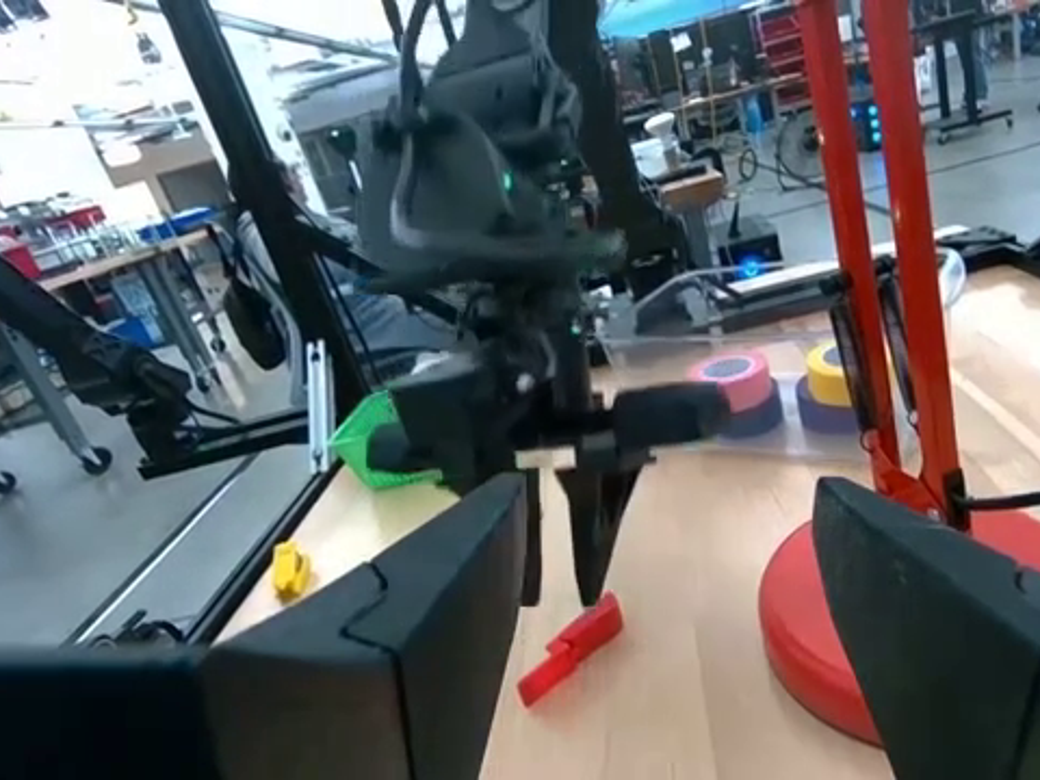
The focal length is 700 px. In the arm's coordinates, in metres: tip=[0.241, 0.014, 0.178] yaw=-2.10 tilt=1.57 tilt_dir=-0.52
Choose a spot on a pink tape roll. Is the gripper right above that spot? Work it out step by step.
Pink tape roll: at (735, 369)
Where the gripper would land: below the picture
Gap right in the picture ~ 0.043 m
Gap up in the picture ~ 0.366 m
Picture right, in the arm's axes = (cos(yaw), sin(yaw)) = (cos(-2.10), sin(-2.10)) = (-0.505, -0.863)
Picture up, in the arm's axes = (-sin(yaw), cos(yaw)) = (0.863, -0.505)
Move = gap right * picture right + gap up * picture up = 0.043 * (-0.505, -0.863) + 0.366 * (0.863, -0.505) = (0.294, -0.222) m
New position = tip + move = (0.241, 0.014) + (0.294, -0.222) = (0.535, -0.208) m
Length of the move = sqrt(0.294**2 + (-0.222)**2) = 0.368 m
Lined up (within 0.02 m)? 0.368 >= 0.02, so no
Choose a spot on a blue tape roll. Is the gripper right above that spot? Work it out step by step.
Blue tape roll: at (822, 419)
Where the gripper would land: below the picture
Gap right in the picture ~ 0.089 m
Gap up in the picture ~ 0.338 m
Picture right, in the arm's axes = (cos(yaw), sin(yaw)) = (cos(-2.10), sin(-2.10)) = (-0.505, -0.863)
Picture up, in the arm's axes = (-sin(yaw), cos(yaw)) = (0.863, -0.505)
Move = gap right * picture right + gap up * picture up = 0.089 * (-0.505, -0.863) + 0.338 * (0.863, -0.505) = (0.247, -0.247) m
New position = tip + move = (0.241, 0.014) + (0.247, -0.247) = (0.488, -0.233) m
Length of the move = sqrt(0.247**2 + (-0.247)**2) = 0.349 m
Lined up (within 0.02 m)? 0.349 >= 0.02, so no
